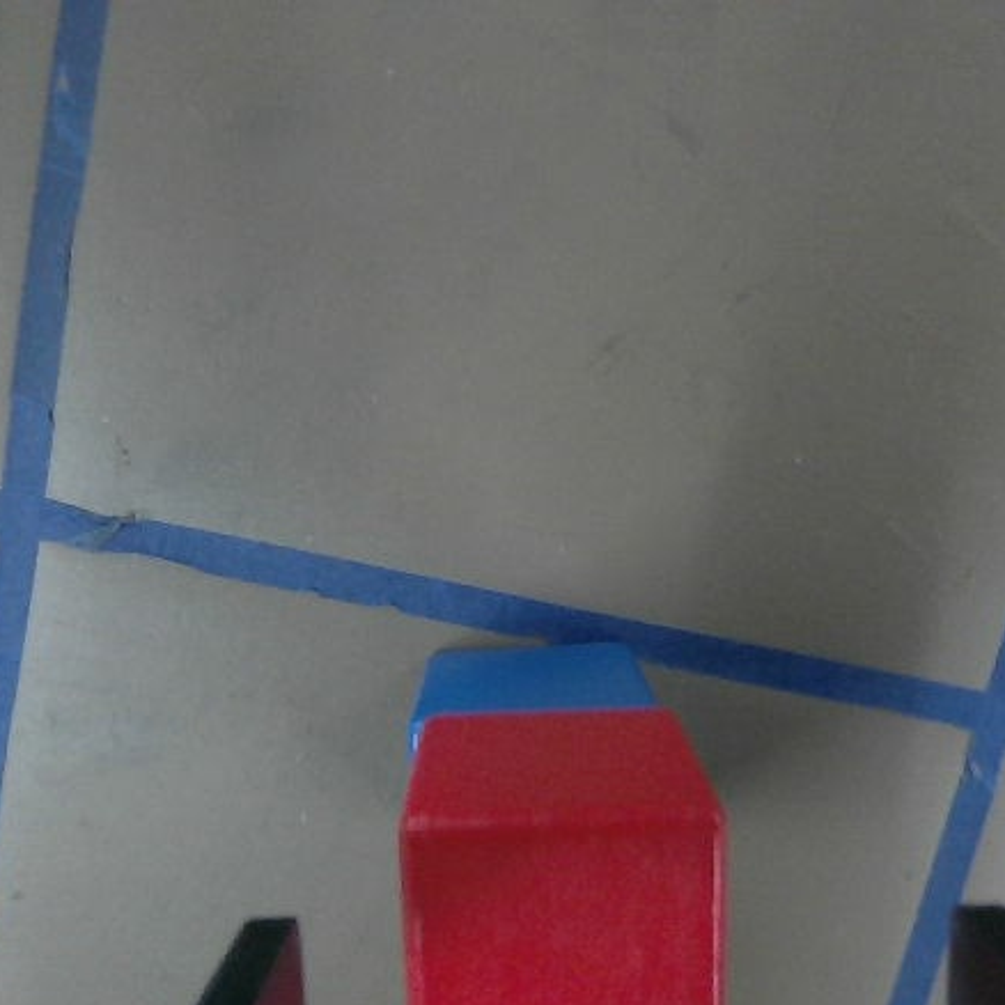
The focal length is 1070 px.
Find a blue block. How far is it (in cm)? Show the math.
Position in the image: (593, 675)
Opposite edges: (419, 703), (633, 662)
Size in the image = √((633 − 419)² + (703 − 662)²) = 218 px
True size ≈ 4.8 cm
Depth = focal length × true size ÷ size in the image = 1070 × 4.8 ÷ 218 = 23.6 cm
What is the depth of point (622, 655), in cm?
24.1
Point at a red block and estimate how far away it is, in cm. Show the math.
Position in the image: (563, 831)
Opposite edges: (405, 910), (722, 898)
Size in the image = √((722 − 405)² + (910 − 898)²) = 317 px
True size ≈ 4.7 cm
Depth = focal length × true size ÷ size in the image = 1070 × 4.7 ÷ 317 = 15.9 cm
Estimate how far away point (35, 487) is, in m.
0.243
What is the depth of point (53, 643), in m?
0.250
